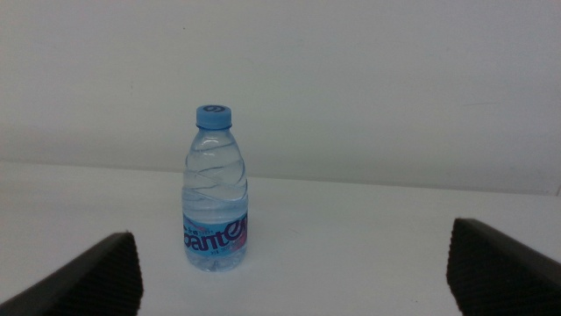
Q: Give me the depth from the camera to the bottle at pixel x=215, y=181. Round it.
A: 0.36 metres
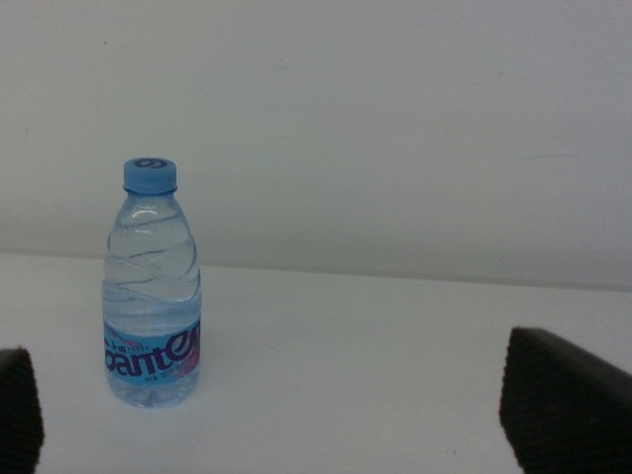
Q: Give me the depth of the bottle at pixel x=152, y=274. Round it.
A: 0.36 metres
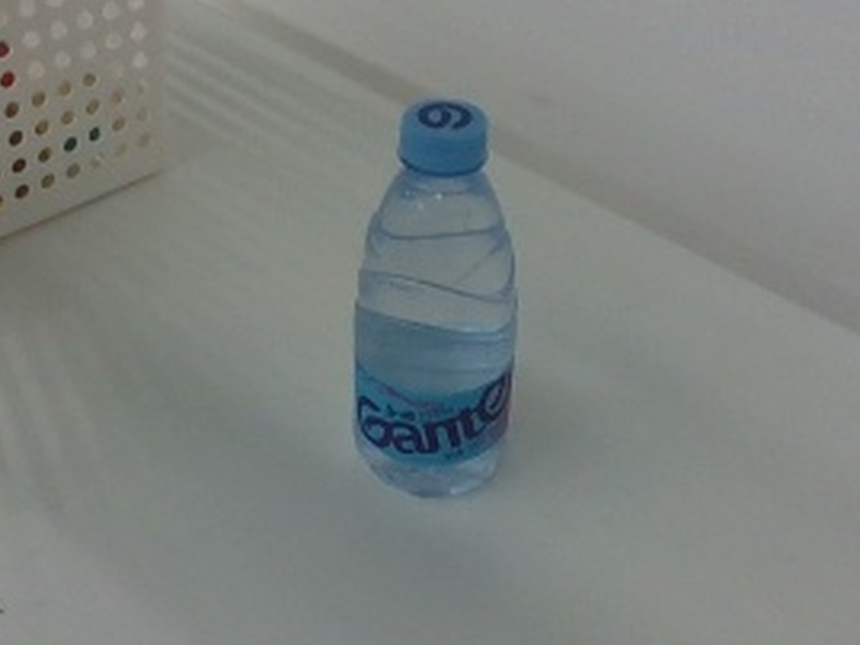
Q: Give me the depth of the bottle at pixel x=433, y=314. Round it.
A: 0.54 metres
